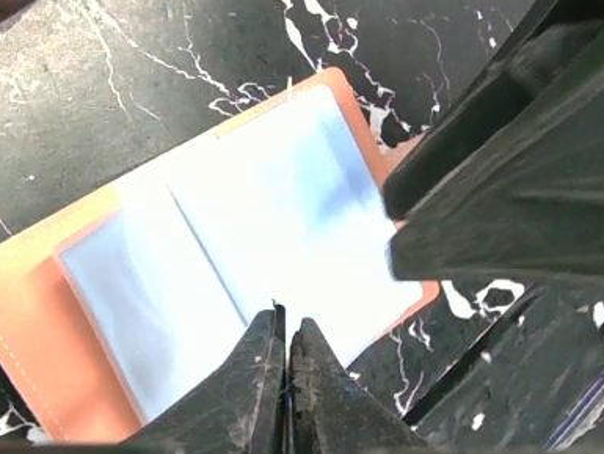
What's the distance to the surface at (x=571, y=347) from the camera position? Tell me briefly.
Approximately 13in.
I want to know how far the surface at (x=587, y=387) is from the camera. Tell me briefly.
Close to 13in.
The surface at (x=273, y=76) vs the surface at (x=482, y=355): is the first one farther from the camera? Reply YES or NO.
NO
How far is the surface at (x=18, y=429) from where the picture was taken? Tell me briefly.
8in.
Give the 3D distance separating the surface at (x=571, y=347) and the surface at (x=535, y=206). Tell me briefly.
About 8in.
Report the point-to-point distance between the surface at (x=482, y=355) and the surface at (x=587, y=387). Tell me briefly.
Looks like 3in.
